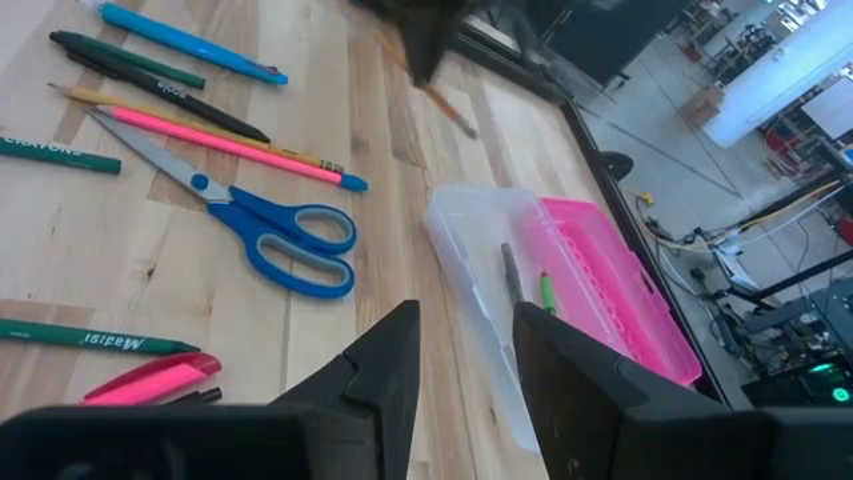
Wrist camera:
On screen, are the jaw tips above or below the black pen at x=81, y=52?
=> below
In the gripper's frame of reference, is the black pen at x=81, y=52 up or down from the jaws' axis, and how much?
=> up by 7.3 cm
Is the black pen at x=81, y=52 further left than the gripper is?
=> yes
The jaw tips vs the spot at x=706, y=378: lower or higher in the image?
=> higher
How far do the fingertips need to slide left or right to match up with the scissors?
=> left by 11.7 cm
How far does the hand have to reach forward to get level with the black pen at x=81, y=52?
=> 21.0 cm
